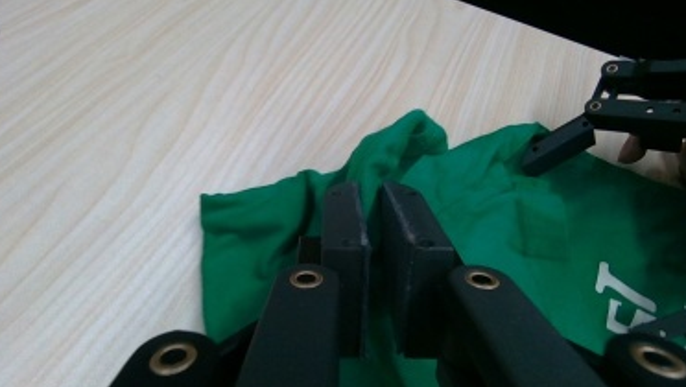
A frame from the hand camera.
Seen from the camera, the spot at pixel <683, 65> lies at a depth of 198 mm.
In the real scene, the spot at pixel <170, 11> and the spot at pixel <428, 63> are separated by 193 mm, point to point.
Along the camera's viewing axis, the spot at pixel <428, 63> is 289 mm out.
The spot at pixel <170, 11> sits 289 mm from the camera.
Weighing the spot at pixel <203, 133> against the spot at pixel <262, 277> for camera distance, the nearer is the spot at pixel <262, 277>.
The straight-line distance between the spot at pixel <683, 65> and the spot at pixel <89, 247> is 299 mm.
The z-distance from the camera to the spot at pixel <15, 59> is 244 mm.
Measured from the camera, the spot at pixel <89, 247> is 183 mm away.
